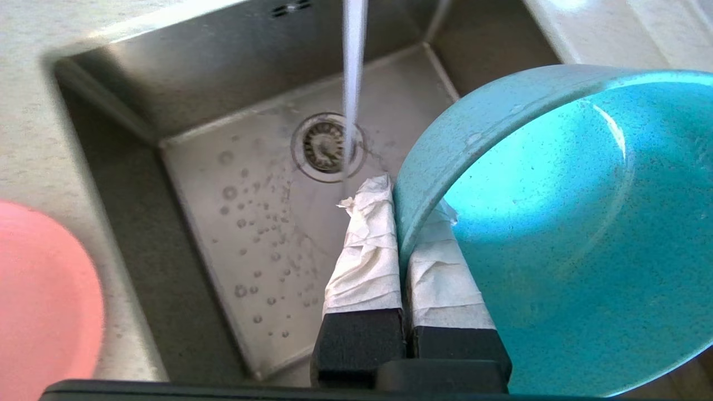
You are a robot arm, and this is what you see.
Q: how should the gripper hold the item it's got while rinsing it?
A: firmly by the rim, tilted to drain
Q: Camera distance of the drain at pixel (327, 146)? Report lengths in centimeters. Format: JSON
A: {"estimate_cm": 58.2}
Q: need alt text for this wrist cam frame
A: A gripper with tape-wrapped fingers holds a teal bowl by the rim over a metal sink with the water running.
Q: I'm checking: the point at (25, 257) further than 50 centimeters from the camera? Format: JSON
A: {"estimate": false}
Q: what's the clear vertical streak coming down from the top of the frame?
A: running tap water
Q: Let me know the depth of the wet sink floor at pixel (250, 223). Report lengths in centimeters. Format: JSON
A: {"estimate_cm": 54.0}
